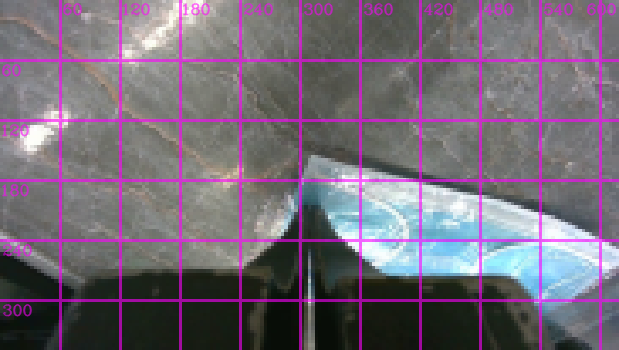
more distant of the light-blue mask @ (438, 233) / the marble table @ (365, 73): the light-blue mask
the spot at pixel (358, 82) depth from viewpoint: 4.7 in
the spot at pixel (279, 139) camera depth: 5.1 in
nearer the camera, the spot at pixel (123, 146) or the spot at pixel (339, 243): the spot at pixel (339, 243)
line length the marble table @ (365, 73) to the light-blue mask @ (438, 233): 3.7 in
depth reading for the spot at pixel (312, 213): 5.4 in
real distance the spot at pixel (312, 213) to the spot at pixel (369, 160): 1.3 in
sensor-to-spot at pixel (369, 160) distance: 5.5 in
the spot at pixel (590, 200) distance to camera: 6.4 in
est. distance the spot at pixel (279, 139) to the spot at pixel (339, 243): 2.0 in
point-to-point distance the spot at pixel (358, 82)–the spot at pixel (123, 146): 3.8 in
